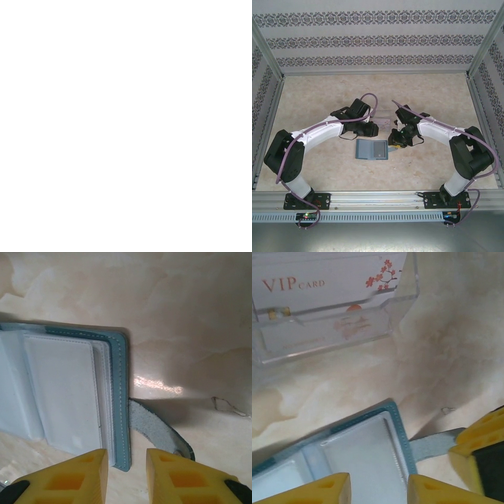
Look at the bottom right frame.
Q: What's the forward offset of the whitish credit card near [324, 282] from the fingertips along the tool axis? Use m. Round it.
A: Roughly 0.07 m.
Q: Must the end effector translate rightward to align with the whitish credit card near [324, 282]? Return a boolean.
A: False
